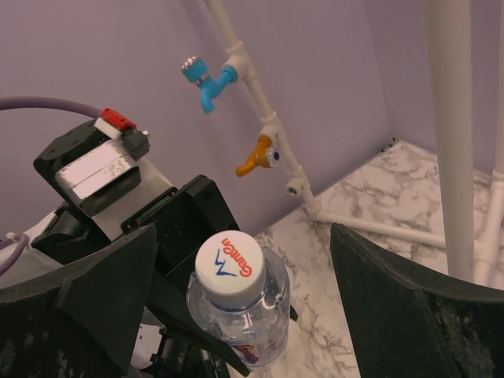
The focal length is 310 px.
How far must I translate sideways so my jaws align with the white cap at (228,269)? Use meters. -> My estimate is 0.005 m left.
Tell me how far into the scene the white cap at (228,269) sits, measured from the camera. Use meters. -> It's about 0.135 m away.
